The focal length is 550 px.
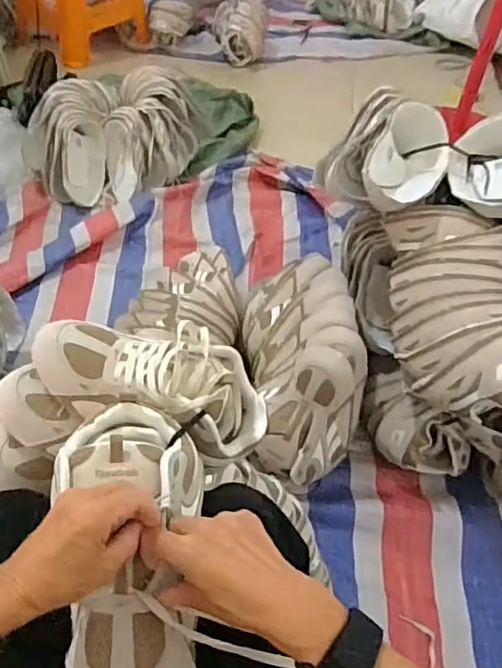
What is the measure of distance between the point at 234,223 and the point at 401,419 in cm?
69.1

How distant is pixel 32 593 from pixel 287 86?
1.95 meters

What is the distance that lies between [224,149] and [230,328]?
683 mm

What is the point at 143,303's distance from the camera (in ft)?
3.46

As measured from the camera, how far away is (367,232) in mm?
1112

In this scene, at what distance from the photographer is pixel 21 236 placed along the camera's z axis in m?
1.25

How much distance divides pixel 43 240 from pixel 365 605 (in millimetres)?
1007

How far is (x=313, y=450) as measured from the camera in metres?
0.86

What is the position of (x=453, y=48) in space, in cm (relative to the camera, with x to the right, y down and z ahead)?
(63.7, -92.6, 203.0)

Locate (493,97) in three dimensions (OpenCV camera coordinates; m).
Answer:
(0.709, -0.707, 1.883)

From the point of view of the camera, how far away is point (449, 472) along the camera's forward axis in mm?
912

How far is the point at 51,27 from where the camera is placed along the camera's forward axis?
182.3 cm

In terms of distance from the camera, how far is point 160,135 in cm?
139.0

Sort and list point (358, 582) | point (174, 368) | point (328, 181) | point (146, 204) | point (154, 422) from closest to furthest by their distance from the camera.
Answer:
point (154, 422) → point (174, 368) → point (358, 582) → point (328, 181) → point (146, 204)

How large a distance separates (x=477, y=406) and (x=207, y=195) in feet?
2.85

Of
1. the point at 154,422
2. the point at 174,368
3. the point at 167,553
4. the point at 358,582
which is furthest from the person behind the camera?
the point at 358,582

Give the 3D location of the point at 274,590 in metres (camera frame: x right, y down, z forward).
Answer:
(0.014, 0.167, 0.351)

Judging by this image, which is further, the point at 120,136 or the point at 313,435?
the point at 120,136

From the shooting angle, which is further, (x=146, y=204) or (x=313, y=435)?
(x=146, y=204)

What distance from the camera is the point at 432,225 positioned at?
0.93 m

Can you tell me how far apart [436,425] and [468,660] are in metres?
0.34

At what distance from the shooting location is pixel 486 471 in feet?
3.14

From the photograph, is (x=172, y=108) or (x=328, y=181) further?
(x=172, y=108)
